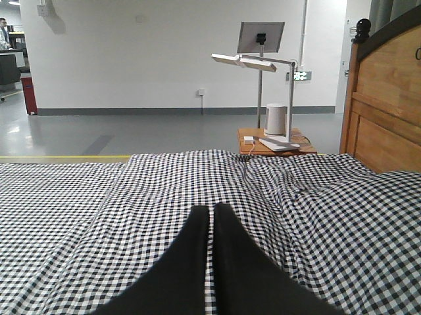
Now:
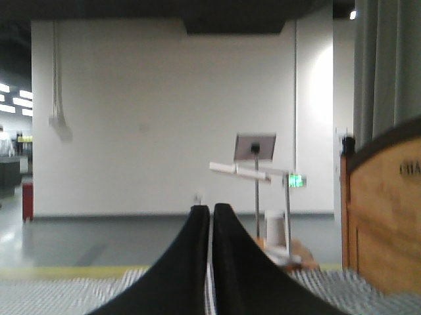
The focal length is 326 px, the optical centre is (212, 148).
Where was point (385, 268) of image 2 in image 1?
[381, 152]
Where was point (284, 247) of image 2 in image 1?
[284, 136]
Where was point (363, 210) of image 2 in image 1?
[368, 98]
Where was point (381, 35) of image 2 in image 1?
out of view
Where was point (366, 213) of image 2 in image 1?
[371, 100]
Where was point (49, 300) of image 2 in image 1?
[61, 179]
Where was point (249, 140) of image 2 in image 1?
[255, 28]
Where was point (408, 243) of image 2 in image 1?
[410, 127]
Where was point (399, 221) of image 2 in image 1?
[405, 106]
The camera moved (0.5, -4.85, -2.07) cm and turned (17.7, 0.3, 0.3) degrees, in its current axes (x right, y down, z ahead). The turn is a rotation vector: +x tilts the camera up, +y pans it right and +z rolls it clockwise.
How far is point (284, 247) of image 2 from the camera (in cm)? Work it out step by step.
Match in image 1: (284, 136)
Lens distortion: small
Corrected for the turn = (284, 136) rotated by (-17.7, -0.3, -0.3) degrees = (285, 239)
Shift in y = 239 − 247 = -8 px, too small to triangulate
Depth ≈ 175.1 cm
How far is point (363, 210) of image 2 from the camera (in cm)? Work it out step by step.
Match in image 1: (368, 98)
Lens distortion: small
Corrected for the turn = (368, 98) rotated by (-17.7, -0.3, -0.3) degrees = (366, 199)
Shift in y = 199 − 210 = -11 px
Pixels from centre = 199 − 148 = 51 px
Depth = (focal length × move down − pixels from centre × move ahead) / shift = (326 × (-4.85) − 51 × (-2.07)) / (-11) = (-1581.1 − (-105.57)) / (-11) = -1475.53 / (-11) = 134.1 cm
